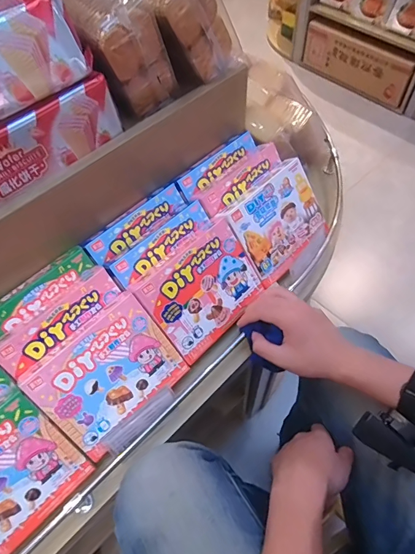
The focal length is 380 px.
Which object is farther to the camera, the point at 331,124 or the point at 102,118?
the point at 331,124

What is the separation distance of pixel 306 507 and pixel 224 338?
0.714 ft

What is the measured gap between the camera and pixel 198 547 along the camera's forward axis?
0.34 meters

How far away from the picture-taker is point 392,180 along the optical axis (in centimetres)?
143.6

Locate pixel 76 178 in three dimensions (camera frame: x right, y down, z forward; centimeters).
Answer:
(-19.6, -14.7, 56.4)

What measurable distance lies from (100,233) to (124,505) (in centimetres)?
31.1

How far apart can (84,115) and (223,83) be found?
219 millimetres

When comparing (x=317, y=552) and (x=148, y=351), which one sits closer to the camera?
(x=317, y=552)

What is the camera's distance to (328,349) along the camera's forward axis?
0.44m

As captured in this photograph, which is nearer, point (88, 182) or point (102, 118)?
point (102, 118)

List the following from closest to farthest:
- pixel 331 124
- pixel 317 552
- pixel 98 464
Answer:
pixel 317 552 < pixel 98 464 < pixel 331 124

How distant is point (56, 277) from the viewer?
457 mm

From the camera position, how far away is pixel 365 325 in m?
1.22

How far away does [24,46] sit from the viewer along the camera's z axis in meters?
0.36

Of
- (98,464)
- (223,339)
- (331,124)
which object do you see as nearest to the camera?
(98,464)

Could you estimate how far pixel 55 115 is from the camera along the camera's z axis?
0.40 meters

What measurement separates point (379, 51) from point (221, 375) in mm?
1668

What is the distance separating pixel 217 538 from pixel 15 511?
21.1 cm

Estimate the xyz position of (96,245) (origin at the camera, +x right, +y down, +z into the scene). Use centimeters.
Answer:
(-14.1, -3.9, 47.8)

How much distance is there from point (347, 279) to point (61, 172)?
105.3 cm

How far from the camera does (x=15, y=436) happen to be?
0.38 metres

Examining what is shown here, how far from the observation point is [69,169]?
0.43 meters

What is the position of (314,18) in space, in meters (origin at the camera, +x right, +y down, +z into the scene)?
(0.484, -1.170, 1.704)
